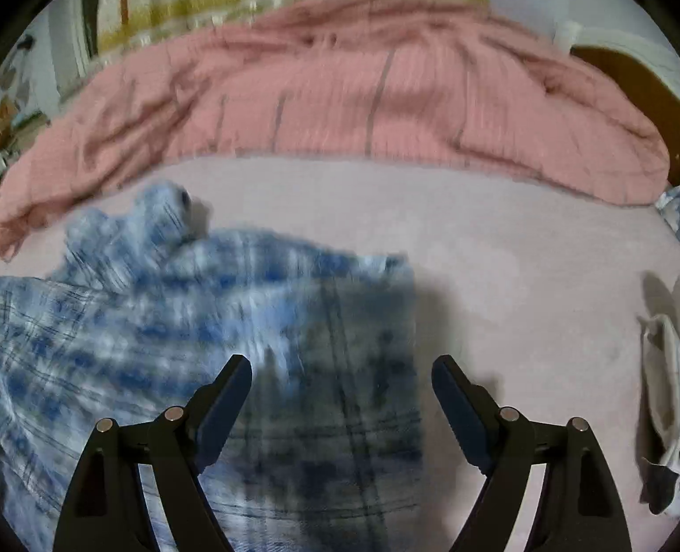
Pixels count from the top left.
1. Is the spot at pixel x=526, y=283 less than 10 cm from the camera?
no
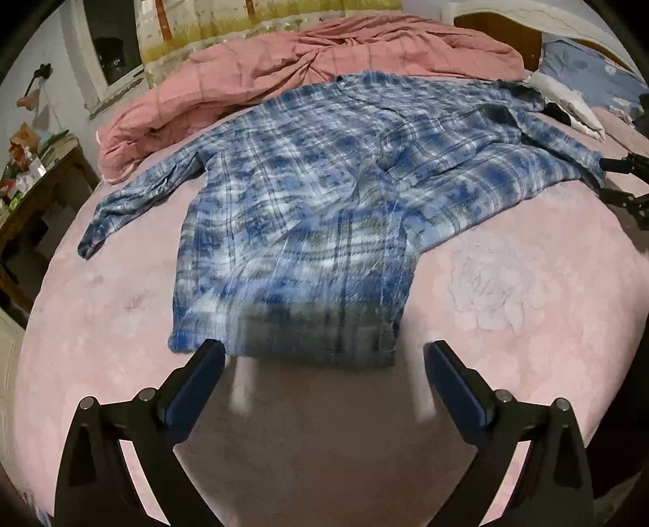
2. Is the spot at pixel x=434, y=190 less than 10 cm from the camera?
no
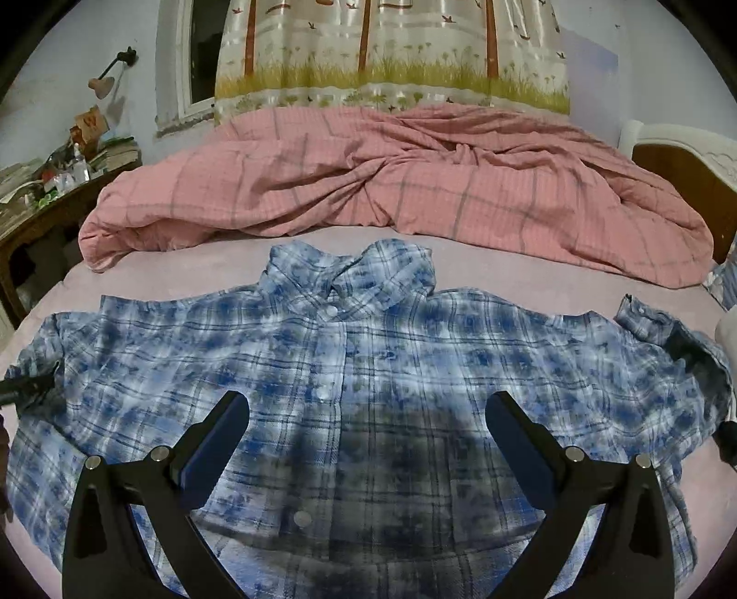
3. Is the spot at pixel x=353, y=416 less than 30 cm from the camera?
yes
